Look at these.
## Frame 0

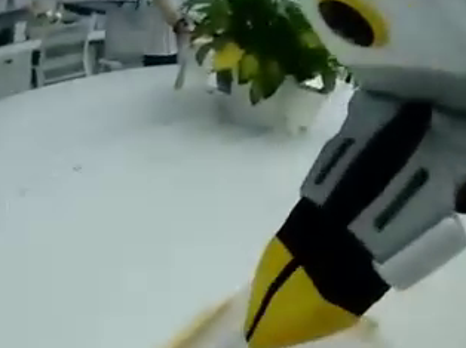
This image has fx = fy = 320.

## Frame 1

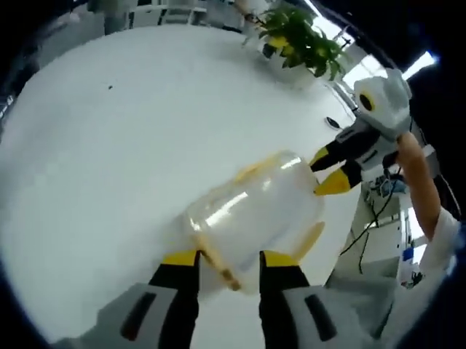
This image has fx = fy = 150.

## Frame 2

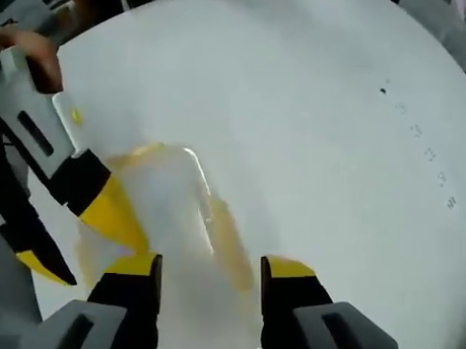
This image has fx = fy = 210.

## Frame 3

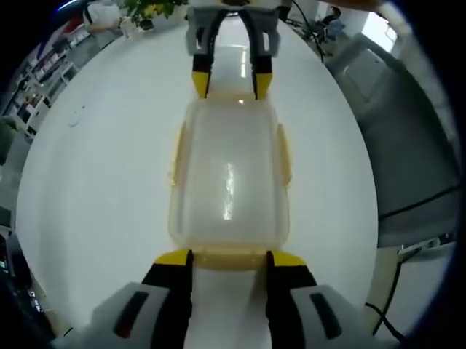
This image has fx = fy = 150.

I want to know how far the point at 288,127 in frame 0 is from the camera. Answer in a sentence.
The camera's distance to the point at 288,127 in frame 0 comes out to 0.622 m.
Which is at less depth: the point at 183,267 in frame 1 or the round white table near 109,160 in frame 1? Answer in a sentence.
Comparing how far the point at 183,267 in frame 1 and the round white table near 109,160 in frame 1 are from the camera, the nearer is the point at 183,267 in frame 1.
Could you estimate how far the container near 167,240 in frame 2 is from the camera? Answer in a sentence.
Seen from the camera, the container near 167,240 in frame 2 lies at a depth of 0.202 m.
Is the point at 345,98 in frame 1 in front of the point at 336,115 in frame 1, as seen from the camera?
nope
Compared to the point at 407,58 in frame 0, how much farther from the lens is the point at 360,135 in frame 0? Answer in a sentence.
Depth-wise, the point at 360,135 in frame 0 exceeds the point at 407,58 in frame 0 by 0.046 m.
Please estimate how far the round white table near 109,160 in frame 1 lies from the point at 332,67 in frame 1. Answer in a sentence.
The distance separating the round white table near 109,160 in frame 1 and the point at 332,67 in frame 1 is roughly 0.725 m.
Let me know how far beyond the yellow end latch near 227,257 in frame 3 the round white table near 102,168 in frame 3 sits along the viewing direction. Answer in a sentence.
The camera's distance to the round white table near 102,168 in frame 3 is greater than its distance to the yellow end latch near 227,257 in frame 3 by 0.046 m.
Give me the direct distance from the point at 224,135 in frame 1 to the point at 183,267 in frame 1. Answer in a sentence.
As the crow flies, the point at 224,135 in frame 1 to the point at 183,267 in frame 1 is 0.226 m.
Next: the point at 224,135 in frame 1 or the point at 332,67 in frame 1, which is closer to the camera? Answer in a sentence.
Checking the point at 224,135 in frame 1 against the point at 332,67 in frame 1, the one with less depth is the point at 224,135 in frame 1.
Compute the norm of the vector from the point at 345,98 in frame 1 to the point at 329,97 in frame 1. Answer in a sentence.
The straight-line distance between the point at 345,98 in frame 1 and the point at 329,97 in frame 1 is 2.726 m.
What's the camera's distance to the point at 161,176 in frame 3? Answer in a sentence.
In camera coordinates, the point at 161,176 in frame 3 has a depth of 0.154 m.
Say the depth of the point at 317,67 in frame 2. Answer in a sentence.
The camera's distance to the point at 317,67 in frame 2 comes out to 0.284 m.
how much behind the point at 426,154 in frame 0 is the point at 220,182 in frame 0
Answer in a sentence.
Along the viewing axis, the point at 220,182 in frame 0 lies beyond the point at 426,154 in frame 0 by 0.341 m.
